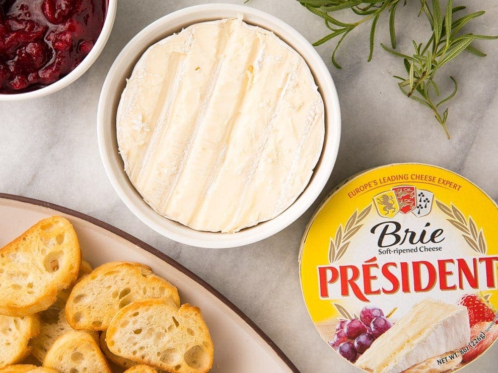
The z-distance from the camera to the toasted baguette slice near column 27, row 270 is 41cm.
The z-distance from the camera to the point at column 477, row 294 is 40cm.
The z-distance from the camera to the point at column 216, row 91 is 38cm.
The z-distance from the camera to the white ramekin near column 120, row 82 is 39cm.
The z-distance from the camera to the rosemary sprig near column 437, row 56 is 38cm.
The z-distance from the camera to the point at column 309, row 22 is 42cm.
